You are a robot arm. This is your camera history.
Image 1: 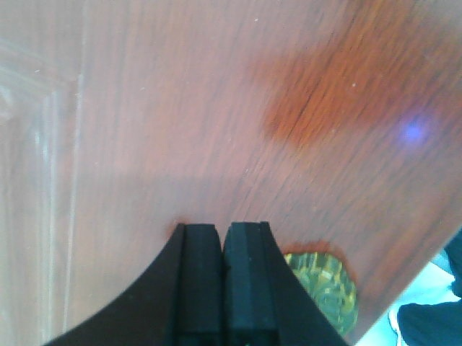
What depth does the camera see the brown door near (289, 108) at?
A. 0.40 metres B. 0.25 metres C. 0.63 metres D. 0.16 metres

D. 0.16 metres

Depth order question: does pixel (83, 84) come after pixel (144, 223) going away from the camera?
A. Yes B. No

B. No

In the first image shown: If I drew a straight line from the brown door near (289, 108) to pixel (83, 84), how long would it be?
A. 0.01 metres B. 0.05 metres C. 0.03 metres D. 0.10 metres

D. 0.10 metres

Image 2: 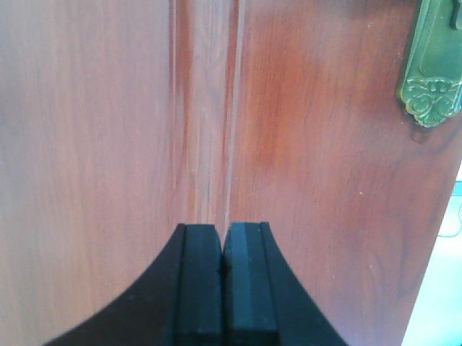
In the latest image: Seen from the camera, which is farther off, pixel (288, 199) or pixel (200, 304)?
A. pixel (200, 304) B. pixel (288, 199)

B. pixel (288, 199)

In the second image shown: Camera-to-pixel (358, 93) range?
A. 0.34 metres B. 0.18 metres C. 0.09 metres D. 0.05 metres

A. 0.34 metres

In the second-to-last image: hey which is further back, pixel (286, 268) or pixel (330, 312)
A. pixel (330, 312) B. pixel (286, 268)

A. pixel (330, 312)

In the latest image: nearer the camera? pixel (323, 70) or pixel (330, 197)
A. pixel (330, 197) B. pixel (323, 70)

B. pixel (323, 70)

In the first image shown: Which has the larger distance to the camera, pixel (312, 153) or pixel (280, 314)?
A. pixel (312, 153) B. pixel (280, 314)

A. pixel (312, 153)

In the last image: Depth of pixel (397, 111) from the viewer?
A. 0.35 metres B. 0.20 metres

A. 0.35 metres

